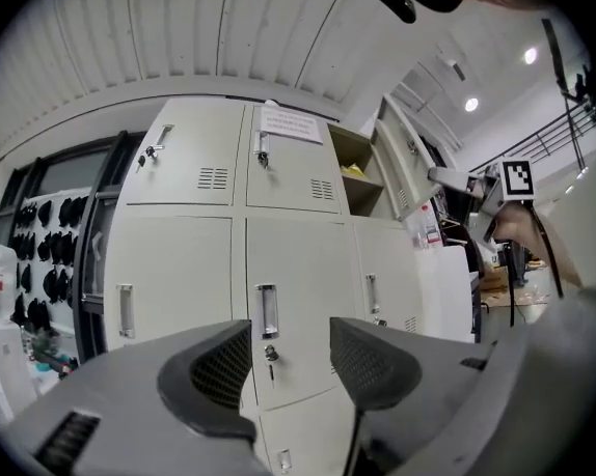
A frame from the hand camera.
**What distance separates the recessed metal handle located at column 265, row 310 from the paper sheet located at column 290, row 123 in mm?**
Around 576 mm.

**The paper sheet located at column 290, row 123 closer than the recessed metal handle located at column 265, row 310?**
No.

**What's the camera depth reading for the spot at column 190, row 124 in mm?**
Around 349 mm.

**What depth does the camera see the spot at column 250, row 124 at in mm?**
Around 419 mm.

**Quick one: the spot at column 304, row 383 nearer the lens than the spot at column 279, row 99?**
Yes.

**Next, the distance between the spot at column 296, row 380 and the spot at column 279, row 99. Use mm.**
Around 1770 mm.

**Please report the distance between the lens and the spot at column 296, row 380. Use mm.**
Around 268 mm.

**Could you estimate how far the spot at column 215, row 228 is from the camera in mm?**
Around 306 mm.

